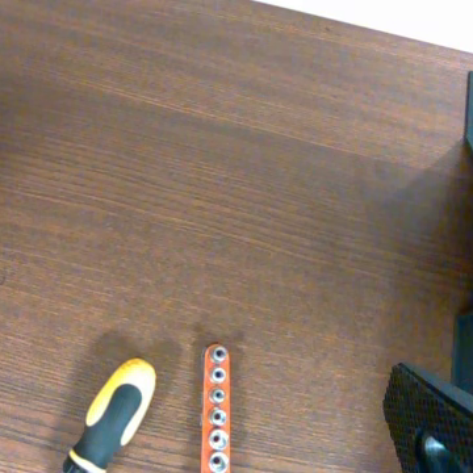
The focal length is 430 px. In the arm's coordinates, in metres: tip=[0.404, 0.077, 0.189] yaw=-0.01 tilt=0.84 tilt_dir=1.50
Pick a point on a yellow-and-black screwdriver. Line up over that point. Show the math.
Yellow-and-black screwdriver: pixel (117, 409)
Going straight down, the gripper lands at: (164, 400)
Offset right in the picture ≈ -0.028 m
Offset up in the picture ≈ -0.005 m
Picture right, in the arm's axes = (cos(yaw), sin(yaw)) = (cos(-0.01), sin(-0.01)) = (1.000, -0.010)
Picture up, in the arm's axes = (-sin(yaw), cos(yaw)) = (0.010, 1.000)
Move = offset right × picture right + offset up × picture up = -0.028 × (1.000, -0.010) + (-0.005) × (0.010, 1.000) = (-0.028, -0.005) m
Target = tip + move = (0.404, 0.077) + (-0.028, -0.005) = (0.376, 0.072) m
Distance to move = √((-0.028)² + (-0.005)²) = 0.028 m
Lined up to begin with (within 0.02 m)? 0.028 ≥ 0.02, so no
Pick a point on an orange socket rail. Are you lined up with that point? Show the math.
Orange socket rail: pixel (217, 356)
Going straight down, the gripper lands at: (164, 400)
Offset right in the picture ≈ 0.033 m
Offset up in the picture ≈ 0.026 m
Picture right, in the arm's axes = (cos(yaw), sin(yaw)) = (cos(-0.01), sin(-0.01)) = (1.000, -0.010)
Picture up, in the arm's axes = (-sin(yaw), cos(yaw)) = (0.010, 1.000)
Move = offset right × picture right + offset up × picture up = 0.033 × (1.000, -0.010) + 0.026 × (0.010, 1.000) = (0.033, 0.026) m
Target = tip + move = (0.404, 0.077) + (0.033, 0.026) = (0.437, 0.103) m
Distance to move = √(0.033² + 0.026²) = 0.042 m
Lined up (within 0.02 m)? 0.042 ≥ 0.02, so no
